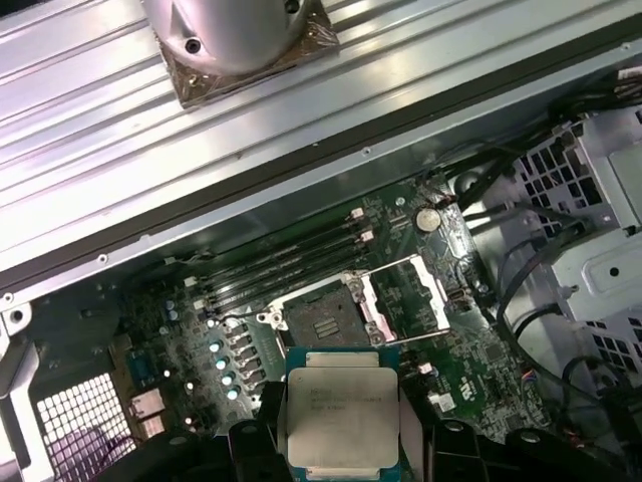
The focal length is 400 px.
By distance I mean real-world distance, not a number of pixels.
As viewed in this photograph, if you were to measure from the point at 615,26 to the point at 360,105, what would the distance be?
20.9 centimetres

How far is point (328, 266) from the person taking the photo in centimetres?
33.4

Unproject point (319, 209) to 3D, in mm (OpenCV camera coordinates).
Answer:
(1, -30, 333)

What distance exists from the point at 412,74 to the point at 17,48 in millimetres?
382

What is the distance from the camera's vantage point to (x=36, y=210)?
37.2 cm

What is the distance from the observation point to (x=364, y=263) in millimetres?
336

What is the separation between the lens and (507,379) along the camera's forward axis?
327 millimetres

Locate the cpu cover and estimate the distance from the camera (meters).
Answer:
[405,297], 0.334 meters

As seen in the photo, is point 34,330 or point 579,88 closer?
point 34,330

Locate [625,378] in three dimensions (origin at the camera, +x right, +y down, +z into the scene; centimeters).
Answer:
(24.0, 10.4, 30.8)

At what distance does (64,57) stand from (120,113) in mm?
80

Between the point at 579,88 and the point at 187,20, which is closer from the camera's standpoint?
the point at 579,88

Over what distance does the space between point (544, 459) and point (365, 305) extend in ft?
0.752

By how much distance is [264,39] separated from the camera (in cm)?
33.6

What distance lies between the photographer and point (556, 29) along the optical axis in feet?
1.199

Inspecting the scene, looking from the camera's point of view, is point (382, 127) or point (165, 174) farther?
point (165, 174)

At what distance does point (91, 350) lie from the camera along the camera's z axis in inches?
10.41

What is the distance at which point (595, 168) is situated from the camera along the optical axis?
25.9cm
